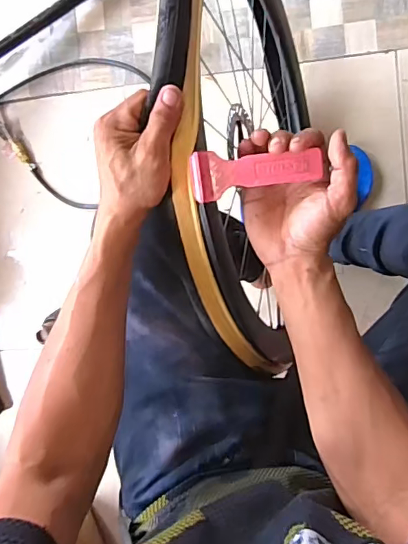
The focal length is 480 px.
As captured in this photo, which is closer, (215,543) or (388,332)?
(215,543)

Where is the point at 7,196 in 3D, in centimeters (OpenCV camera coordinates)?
(-46.7, -18.5, 116.8)

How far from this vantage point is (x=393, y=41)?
0.927 metres

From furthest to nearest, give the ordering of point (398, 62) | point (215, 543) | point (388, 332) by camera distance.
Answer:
point (398, 62) > point (388, 332) > point (215, 543)

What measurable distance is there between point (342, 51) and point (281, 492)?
872mm

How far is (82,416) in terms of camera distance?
416mm

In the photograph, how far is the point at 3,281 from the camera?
1.211 meters

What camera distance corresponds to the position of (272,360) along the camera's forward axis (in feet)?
2.016

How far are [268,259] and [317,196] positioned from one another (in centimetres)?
7.6

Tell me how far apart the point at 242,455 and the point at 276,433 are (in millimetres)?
40

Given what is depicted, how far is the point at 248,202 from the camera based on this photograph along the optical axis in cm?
45.7

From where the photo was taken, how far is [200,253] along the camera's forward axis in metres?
0.470

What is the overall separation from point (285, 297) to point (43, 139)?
2.899ft

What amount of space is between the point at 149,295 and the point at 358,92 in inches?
27.93

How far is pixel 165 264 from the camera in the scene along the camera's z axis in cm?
55.6

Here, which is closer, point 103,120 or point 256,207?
point 103,120

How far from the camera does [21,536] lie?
33.5 centimetres

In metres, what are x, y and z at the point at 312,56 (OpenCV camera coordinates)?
(0.235, -0.466, 0.977)

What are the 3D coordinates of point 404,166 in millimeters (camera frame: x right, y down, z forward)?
(419, -222, 955)

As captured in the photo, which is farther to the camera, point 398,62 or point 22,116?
point 22,116

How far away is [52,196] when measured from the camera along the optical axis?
1149 mm

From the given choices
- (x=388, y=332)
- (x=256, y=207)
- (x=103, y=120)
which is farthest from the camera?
(x=388, y=332)

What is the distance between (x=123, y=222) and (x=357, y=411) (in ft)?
0.861
